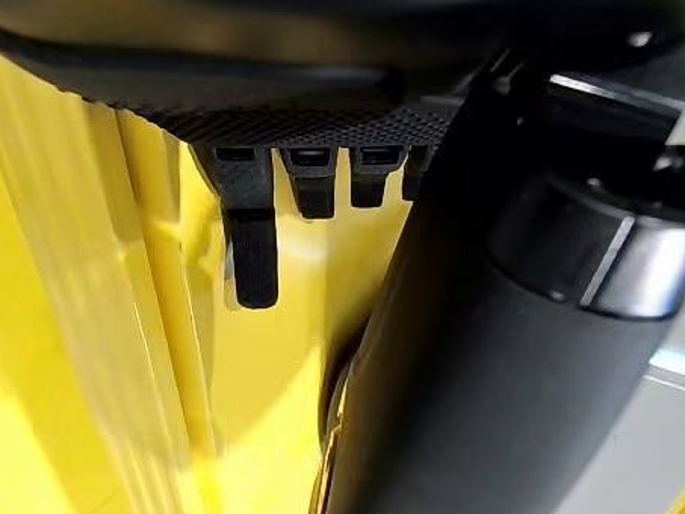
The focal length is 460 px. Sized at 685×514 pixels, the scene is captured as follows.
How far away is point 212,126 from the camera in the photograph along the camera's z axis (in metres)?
0.087

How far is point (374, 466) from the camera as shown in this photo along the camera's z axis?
8.1cm

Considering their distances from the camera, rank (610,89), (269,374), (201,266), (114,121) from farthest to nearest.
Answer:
(269,374) → (201,266) → (114,121) → (610,89)

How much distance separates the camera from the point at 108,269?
0.415 feet

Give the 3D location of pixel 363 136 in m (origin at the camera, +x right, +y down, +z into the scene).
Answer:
(0.004, -0.024, 0.090)

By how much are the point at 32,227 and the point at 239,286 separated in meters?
0.058

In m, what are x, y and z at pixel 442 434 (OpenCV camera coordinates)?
(0.015, 0.027, 0.071)

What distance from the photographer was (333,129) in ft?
0.282

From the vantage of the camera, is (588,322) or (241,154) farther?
(241,154)

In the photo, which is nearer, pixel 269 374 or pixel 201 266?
pixel 201 266

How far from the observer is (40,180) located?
115 mm

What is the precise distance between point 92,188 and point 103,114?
0.062 ft

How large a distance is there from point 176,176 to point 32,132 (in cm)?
3.3

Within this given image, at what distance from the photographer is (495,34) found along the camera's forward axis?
5.1cm

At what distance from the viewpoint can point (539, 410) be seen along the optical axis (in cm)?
6.5

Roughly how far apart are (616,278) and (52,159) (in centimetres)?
12.0

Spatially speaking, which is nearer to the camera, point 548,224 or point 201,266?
point 548,224

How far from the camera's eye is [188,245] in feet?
0.447

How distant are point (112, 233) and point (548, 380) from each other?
0.106 metres

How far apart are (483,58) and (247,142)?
51 mm

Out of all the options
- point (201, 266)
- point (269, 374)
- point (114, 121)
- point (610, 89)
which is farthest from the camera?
point (269, 374)

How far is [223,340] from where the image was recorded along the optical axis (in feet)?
0.583

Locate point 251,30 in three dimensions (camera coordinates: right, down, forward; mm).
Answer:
(-10, -26, 51)
